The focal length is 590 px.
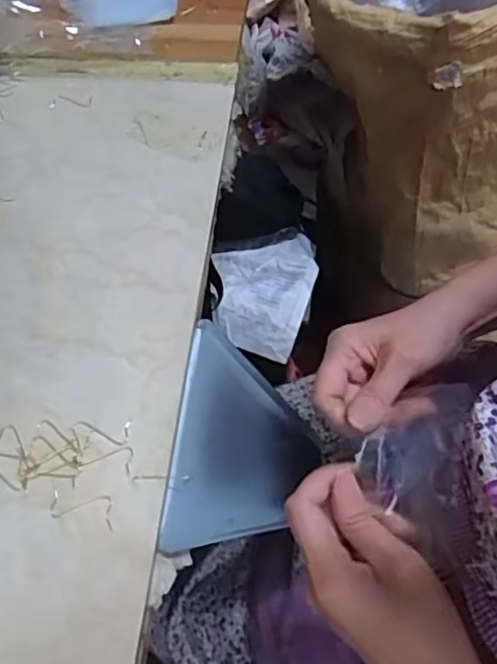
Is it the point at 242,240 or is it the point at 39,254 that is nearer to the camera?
the point at 39,254

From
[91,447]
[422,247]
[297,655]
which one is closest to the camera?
[91,447]

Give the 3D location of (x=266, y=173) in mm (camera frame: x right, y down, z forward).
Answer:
(22, -198, 719)

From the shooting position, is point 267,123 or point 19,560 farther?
point 267,123

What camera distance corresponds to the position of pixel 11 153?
0.467 m

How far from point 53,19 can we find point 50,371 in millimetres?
354

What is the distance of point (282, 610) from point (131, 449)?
0.795 ft

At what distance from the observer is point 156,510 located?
1.159 ft

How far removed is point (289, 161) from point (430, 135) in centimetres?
26.2

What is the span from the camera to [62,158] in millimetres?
463

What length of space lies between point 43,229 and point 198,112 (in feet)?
0.545

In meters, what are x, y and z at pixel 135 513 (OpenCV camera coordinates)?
(-0.066, 0.103, 0.350)

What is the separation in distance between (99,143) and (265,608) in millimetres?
415

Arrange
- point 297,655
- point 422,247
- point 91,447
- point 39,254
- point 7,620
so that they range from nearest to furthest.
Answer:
point 7,620 → point 91,447 → point 39,254 → point 297,655 → point 422,247

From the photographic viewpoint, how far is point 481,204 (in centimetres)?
70.2

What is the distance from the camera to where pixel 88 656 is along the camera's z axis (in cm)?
31.9

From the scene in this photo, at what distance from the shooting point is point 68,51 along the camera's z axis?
51.5 centimetres

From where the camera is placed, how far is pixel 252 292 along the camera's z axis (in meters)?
0.718

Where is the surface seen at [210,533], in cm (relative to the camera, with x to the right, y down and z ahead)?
(-2.4, 12.2, 37.7)

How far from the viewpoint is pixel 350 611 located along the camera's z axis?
29.7cm

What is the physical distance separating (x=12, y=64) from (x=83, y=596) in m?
0.454

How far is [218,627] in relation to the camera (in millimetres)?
546
